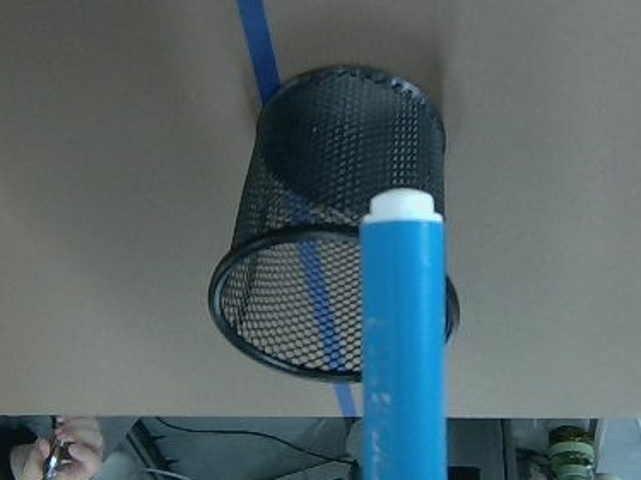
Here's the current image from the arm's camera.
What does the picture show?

A black mesh cup lies on a tan surface marked with a strip of blue tape, with a blue, white-tipped marker-like object in front of it.

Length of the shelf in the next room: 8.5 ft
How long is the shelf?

8.5 ft

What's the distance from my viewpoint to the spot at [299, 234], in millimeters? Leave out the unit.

256

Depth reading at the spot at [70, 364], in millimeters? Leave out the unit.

501

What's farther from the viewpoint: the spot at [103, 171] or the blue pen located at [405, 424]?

spot at [103, 171]

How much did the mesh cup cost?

The photo can't show what the mesh cup cost.

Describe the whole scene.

A black mesh cup lies on its side on a plain tan surface, across a line of blue tape. A blue cylindrical object with a white end rises from the bottom of the view, overlapping the cup. Beyond the surface's edge, a person's hand and some dark cables can be seen.

